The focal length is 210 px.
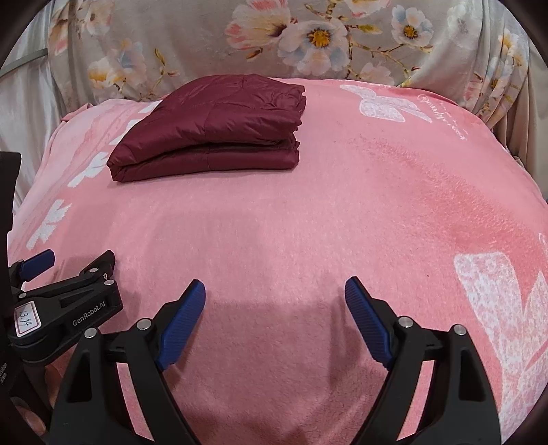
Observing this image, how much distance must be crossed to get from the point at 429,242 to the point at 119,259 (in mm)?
267

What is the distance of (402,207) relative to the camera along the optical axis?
0.17m

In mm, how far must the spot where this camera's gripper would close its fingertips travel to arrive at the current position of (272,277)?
5

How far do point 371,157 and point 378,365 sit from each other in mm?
227

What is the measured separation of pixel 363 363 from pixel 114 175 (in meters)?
0.32

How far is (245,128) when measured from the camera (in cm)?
18.6

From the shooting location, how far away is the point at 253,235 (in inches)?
6.25

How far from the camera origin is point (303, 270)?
5.36 inches

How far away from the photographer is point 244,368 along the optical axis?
0.302 ft

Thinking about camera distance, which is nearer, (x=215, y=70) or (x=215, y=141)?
(x=215, y=141)

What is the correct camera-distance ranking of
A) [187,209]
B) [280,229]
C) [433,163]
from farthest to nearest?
[433,163] → [187,209] → [280,229]

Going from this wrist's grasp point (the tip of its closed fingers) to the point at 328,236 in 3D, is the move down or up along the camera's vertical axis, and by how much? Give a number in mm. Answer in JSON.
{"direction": "up", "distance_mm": 25}

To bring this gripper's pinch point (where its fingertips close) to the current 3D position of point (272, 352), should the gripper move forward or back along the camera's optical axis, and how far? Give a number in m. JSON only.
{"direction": "back", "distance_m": 0.031}

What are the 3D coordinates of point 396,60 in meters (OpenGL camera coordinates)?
(0.379, 0.499, -0.423)

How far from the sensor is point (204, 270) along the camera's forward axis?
0.14 m

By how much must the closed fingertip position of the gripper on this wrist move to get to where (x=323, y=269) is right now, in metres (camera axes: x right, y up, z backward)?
(0.032, 0.005, -0.006)

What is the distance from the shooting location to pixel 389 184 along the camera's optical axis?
19.6cm

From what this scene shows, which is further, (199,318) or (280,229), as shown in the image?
(280,229)

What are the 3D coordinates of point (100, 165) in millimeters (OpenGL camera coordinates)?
(-329, 108, -290)

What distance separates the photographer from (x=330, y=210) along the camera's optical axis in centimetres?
17.3

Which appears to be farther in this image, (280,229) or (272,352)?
(280,229)

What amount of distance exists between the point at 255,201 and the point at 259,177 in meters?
0.04

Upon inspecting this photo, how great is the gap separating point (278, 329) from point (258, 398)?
0.140 feet

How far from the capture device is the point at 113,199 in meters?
0.21

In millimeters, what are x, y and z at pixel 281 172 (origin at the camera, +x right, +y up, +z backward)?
(7, 52, -216)

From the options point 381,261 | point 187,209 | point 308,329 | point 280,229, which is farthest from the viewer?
point 187,209
